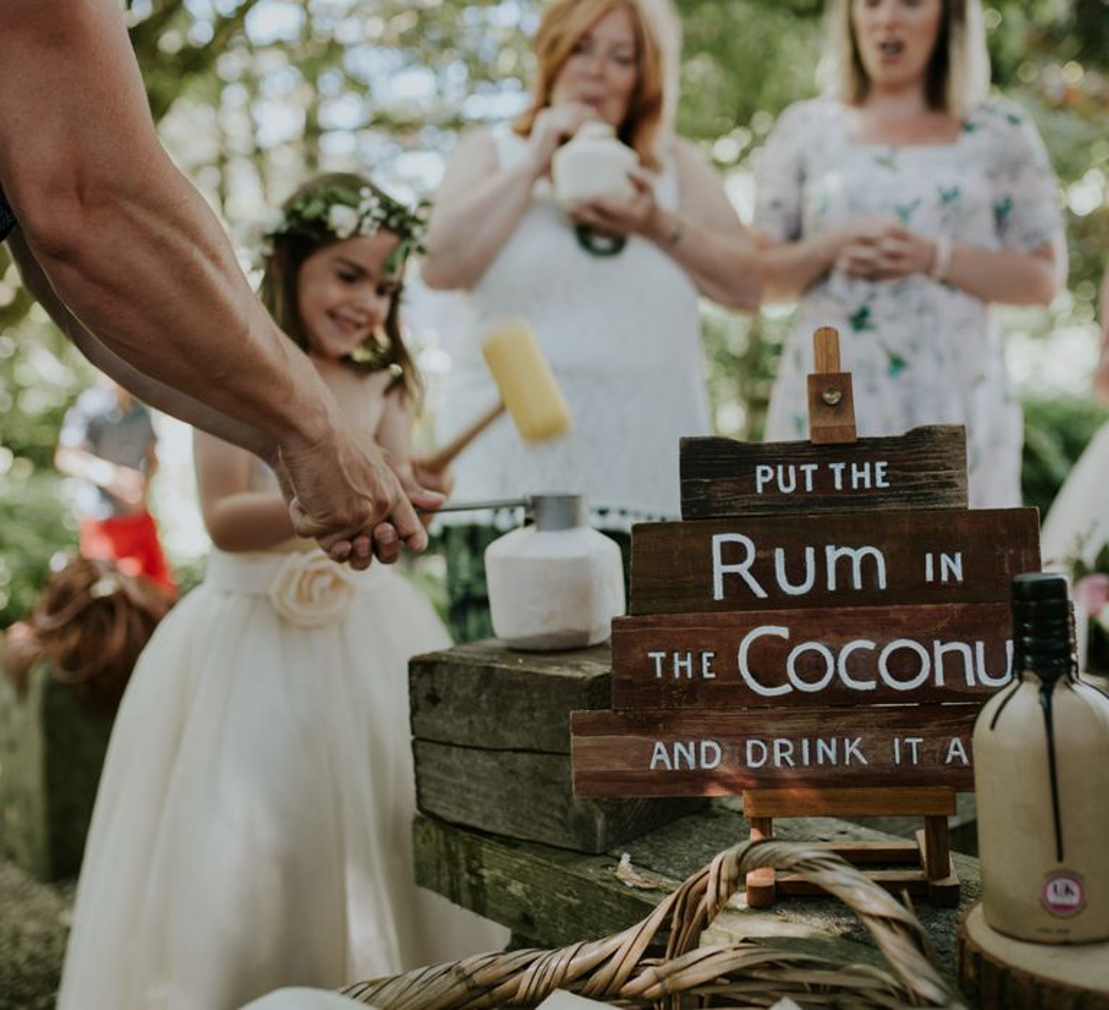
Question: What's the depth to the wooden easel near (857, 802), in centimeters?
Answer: 132.2 centimeters

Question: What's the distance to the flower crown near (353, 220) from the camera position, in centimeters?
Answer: 193.7 centimeters

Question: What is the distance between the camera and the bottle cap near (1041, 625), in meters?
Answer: 1.172 meters

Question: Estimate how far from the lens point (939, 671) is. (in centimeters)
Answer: 130.7 centimeters

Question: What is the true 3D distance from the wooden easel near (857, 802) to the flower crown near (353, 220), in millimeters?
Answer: 931 millimeters

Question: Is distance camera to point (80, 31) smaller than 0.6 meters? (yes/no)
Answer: No

